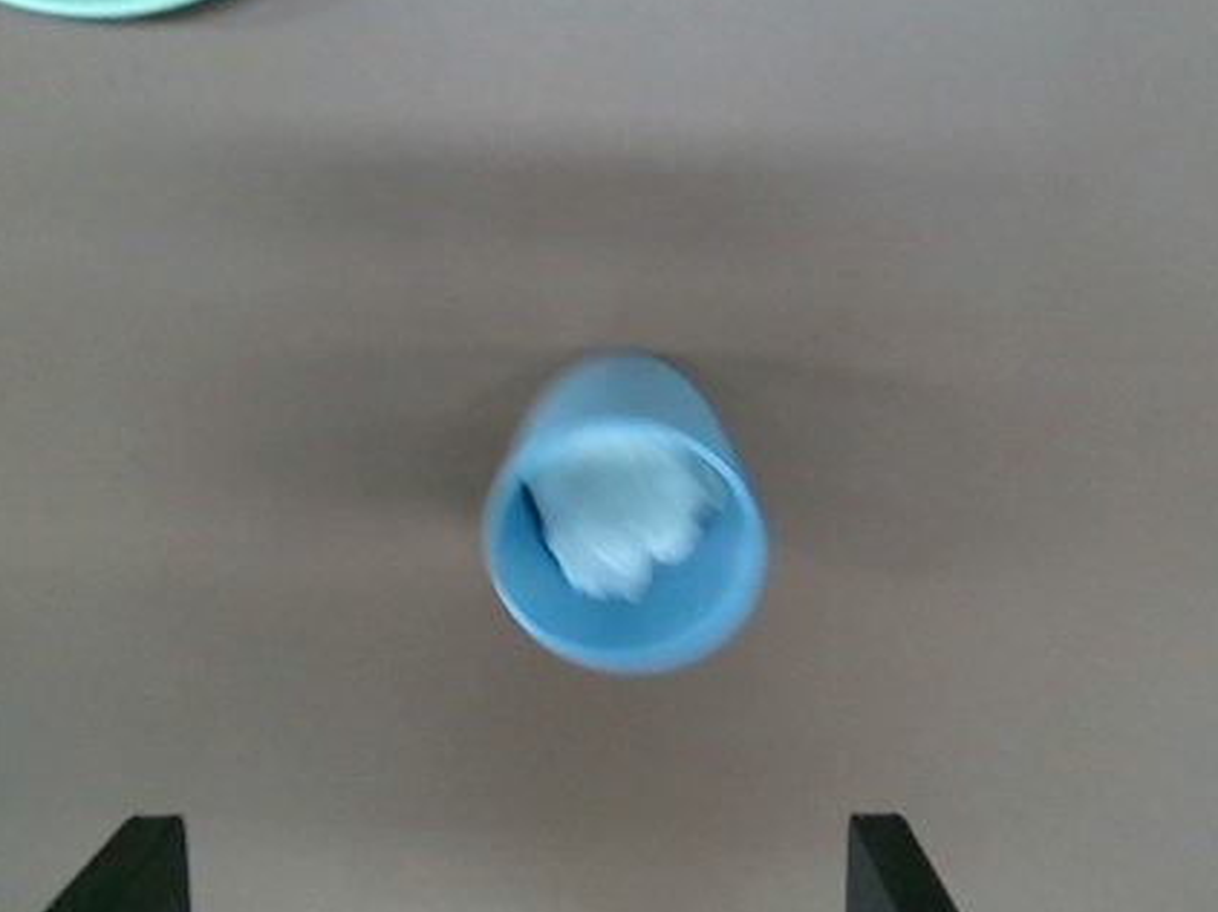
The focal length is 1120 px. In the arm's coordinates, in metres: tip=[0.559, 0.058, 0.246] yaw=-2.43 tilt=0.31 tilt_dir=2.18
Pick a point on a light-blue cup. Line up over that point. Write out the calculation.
Light-blue cup: at (619, 391)
Spot straight below the gripper: (582, 314)
Offset right in the image ≈ 0.013 m
Offset up in the image ≈ -0.007 m
Image right, in the arm's axes = (cos(yaw), sin(yaw)) = (cos(-2.43), sin(-2.43)) = (-0.757, -0.653)
Image up, in the arm's axes = (-sin(yaw), cos(yaw)) = (0.653, -0.757)
Move = offset right × image right + offset up × image up = 0.013 × (-0.757, -0.653) + (-0.007) × (0.653, -0.757) = (-0.014, -0.003) m
Target = tip + move = (0.559, 0.058) + (-0.014, -0.003) = (0.545, 0.055) m
Distance to move = √((-0.014)² + (-0.003)²) = 0.014 m
Lined up to begin with (within 0.02 m)? 0.014 < 0.02, so yes
